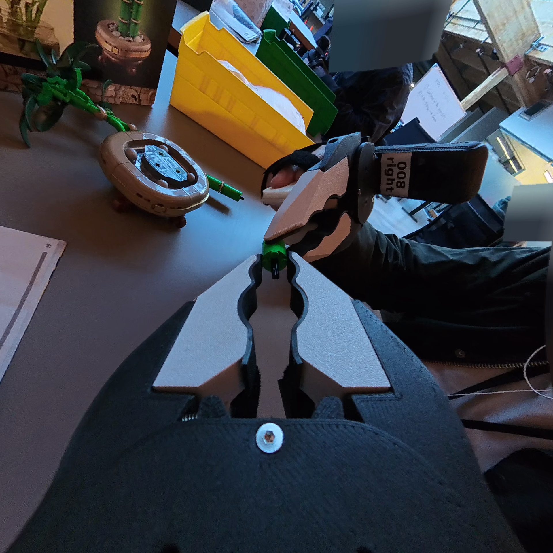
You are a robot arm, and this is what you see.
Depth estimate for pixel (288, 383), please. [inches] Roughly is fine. Somewhere near 10 in.
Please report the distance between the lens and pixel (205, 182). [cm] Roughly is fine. Close to 27 cm.
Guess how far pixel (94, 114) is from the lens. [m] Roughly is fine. The camera is 0.24 m from pixel (94, 114).
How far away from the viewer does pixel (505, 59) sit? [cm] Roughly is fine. Looks like 441 cm.
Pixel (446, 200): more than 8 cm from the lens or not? yes
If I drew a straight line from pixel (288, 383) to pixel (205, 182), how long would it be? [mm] Around 247 mm.
